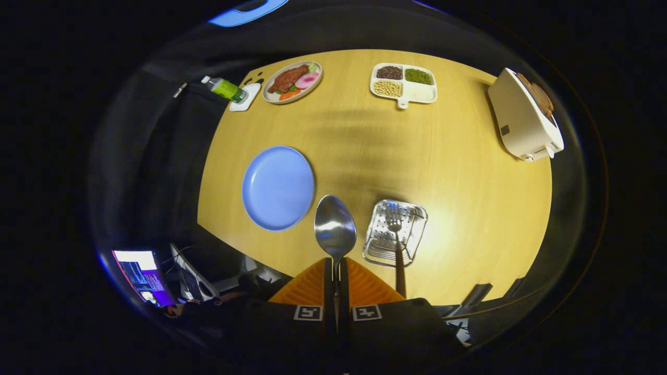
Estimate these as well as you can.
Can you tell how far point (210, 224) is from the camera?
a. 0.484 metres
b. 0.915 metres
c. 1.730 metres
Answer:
a
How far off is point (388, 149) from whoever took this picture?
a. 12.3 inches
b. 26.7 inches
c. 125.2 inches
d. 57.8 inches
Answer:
a
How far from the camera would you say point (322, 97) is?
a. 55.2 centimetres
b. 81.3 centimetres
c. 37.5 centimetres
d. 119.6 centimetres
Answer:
c
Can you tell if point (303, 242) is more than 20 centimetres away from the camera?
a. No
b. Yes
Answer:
b
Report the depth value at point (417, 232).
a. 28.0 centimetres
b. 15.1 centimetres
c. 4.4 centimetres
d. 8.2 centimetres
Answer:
a
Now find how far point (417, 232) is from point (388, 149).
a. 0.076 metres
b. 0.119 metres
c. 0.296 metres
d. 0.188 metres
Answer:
d
